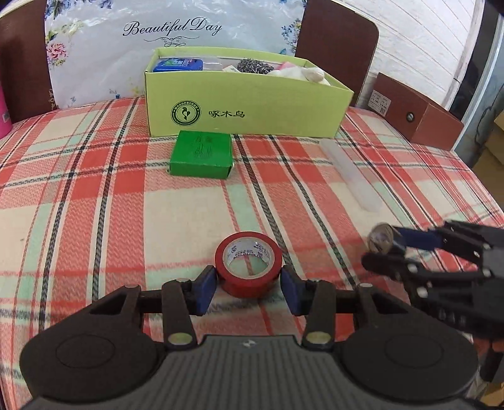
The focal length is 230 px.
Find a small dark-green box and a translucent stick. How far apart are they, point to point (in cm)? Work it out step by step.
Small dark-green box: pixel (200, 155), depth ~ 22.9 cm
Translucent stick: pixel (350, 173), depth ~ 29.4 cm
Gap in the image plane ~ 18.6 cm
Depth gap = 29.4 - 22.9 = 6.5 cm
Total distance = sqrt(gap in the image plane**2 + depth gap**2) = sqrt(18.6**2 + 6.5**2) = 19.7 cm
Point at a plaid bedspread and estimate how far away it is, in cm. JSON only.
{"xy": [94, 220], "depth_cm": 17.9}
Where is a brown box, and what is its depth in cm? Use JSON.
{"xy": [415, 116], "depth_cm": 39.9}
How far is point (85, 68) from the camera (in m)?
0.285
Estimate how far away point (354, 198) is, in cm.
26.2
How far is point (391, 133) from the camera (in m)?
0.433
